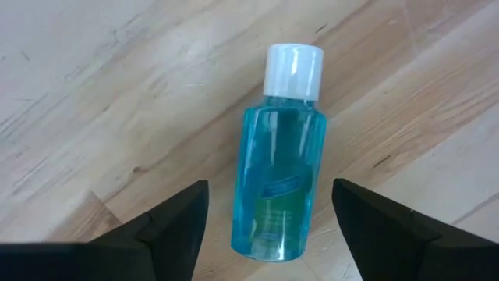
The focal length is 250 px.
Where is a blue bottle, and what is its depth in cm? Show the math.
Pixel: (277, 172)
Edge pixels: (267, 260), (294, 43)
Apparent span = √((294 − 267)² + (260 − 43)²) = 219 px
Actual span ≈ 8.8 cm
Depth = focal length × actual span / apparent span = 250 × 8.8 / 219 = 10.0 cm
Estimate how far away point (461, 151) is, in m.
0.127
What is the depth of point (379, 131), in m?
0.122
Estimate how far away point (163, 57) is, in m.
0.110
